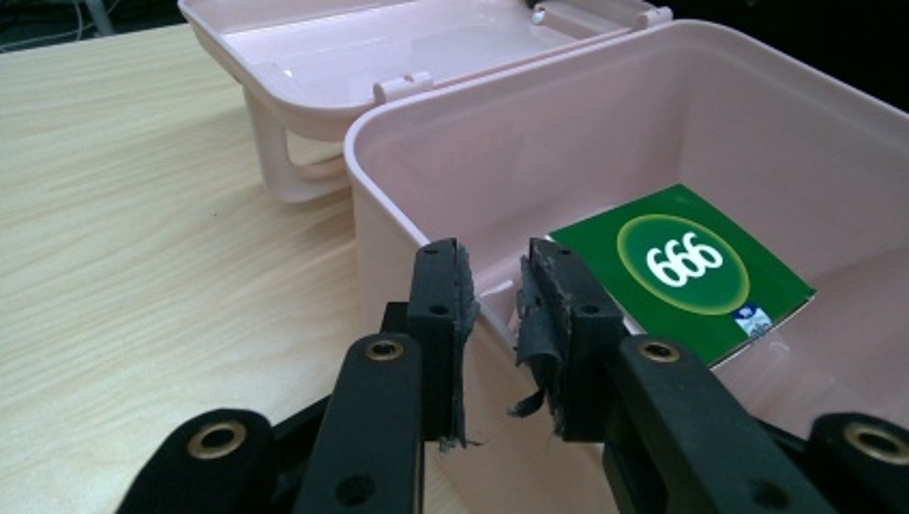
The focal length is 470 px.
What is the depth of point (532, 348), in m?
0.083
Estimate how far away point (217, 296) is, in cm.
24.3
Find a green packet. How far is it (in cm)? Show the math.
Position in the image: (702, 285)
Edge pixels: (613, 210), (757, 335)
Size in the image = sqrt((757 - 613)**2 + (335 - 210)**2) = 191 px
Physical size ~ 7.4 cm
Depth = focal length * physical size / size in the image = 470 * 7.4 / 191 = 18.2 cm
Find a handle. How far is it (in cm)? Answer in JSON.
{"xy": [299, 183], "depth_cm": 25.7}
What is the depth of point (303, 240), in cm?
27.4
